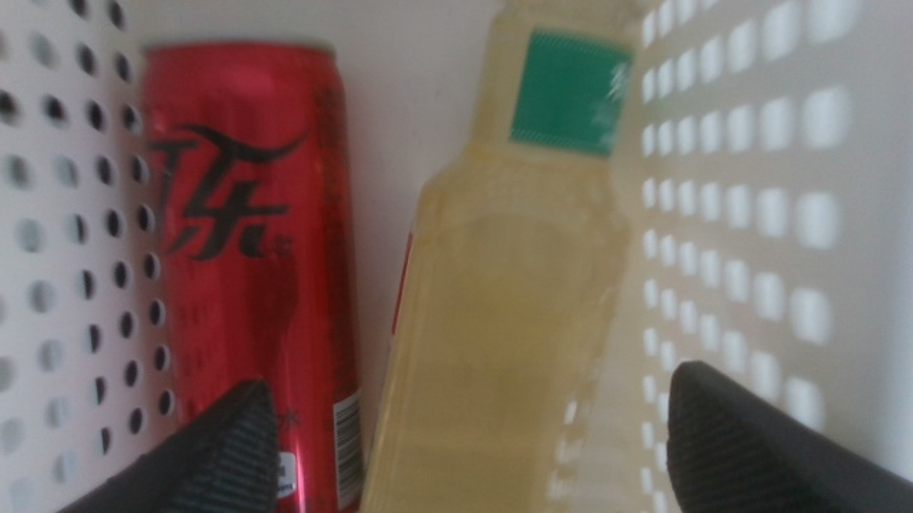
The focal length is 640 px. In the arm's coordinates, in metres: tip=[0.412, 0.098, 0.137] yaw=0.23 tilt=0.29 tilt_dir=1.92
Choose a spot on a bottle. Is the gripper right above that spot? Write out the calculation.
Bottle: pixel (539, 244)
Where the gripper would land: (481, 329)
Gap right in the image ≈ 0.020 m
Gap up in the image ≈ 0.027 m
Image right, in the arm's axes = (cos(yaw), sin(yaw)) = (cos(0.23), sin(0.23)) = (0.974, 0.228)
Image up, in the arm's axes = (-sin(yaw), cos(yaw)) = (-0.228, 0.974)
Move = gap right × image right + gap up × image up = 0.020 × (0.974, 0.228) + 0.027 × (-0.228, 0.974) = (0.013, 0.031) m
Goal = tip + move = (0.412, 0.098) + (0.013, 0.031) = (0.425, 0.129) m
Length of the move = √(0.013² + 0.031²) = 0.034 m
Lined up (within 0.02 m)? 0.034 ≥ 0.02, so no
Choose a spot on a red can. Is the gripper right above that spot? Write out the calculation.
Red can: pixel (243, 99)
Where the gripper would land: (481, 329)
Gap right in the image ≈ -0.062 m
Gap up in the image ≈ 0.071 m
Image right, in the arm's axes = (cos(yaw), sin(yaw)) = (cos(0.23), sin(0.23)) = (0.974, 0.228)
Image up, in the arm's axes = (-sin(yaw), cos(yaw)) = (-0.228, 0.974)
Move = gap right × image right + gap up × image up = -0.062 × (0.974, 0.228) + 0.071 × (-0.228, 0.974) = (-0.077, 0.055) m
Goal = tip + move = (0.412, 0.098) + (-0.077, 0.055) = (0.335, 0.153) m
Length of the move = √((-0.077)² + 0.055²) = 0.095 m
Lined up (within 0.02 m)? 0.095 ≥ 0.02, so no
